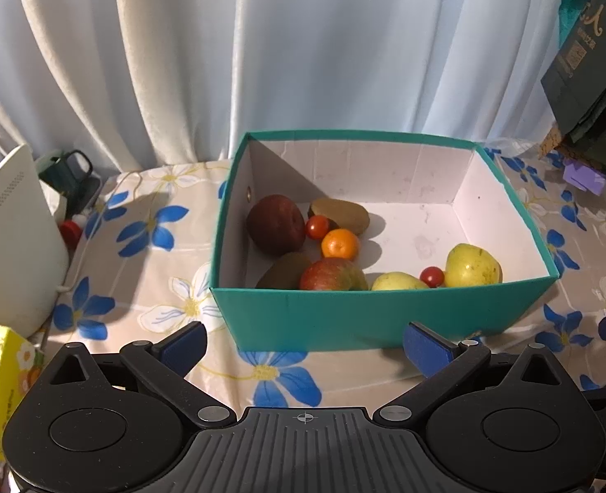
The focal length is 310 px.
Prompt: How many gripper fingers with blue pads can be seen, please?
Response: There are two gripper fingers with blue pads.

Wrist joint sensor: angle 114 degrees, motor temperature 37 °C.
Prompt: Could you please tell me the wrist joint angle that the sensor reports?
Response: 114 degrees

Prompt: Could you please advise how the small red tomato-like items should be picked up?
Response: Gently, without squeezing hard

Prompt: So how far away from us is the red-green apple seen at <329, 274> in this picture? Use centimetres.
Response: 24.1

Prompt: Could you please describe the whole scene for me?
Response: An open box with teal sides and a pale interior sits on a table covered with a flower-patterned cloth, holding a mix of round and oval produce in red, brown, orange and yellow-green. Pale curtains hang behind it, and a few other items stand at the edges of the table. A black gripper is visible in the foreground.

